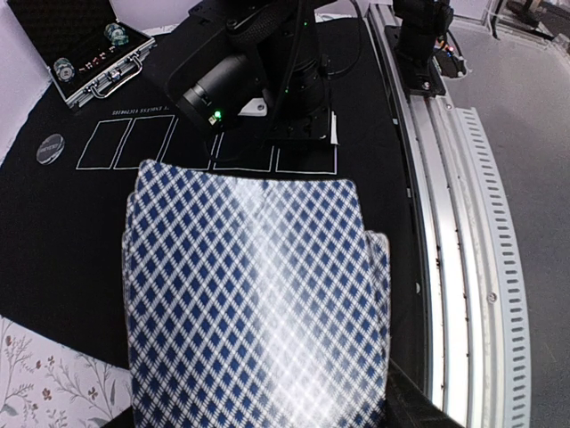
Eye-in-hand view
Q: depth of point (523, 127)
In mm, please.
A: 369mm
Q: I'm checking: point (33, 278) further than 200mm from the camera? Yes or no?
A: yes
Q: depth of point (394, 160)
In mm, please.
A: 338mm
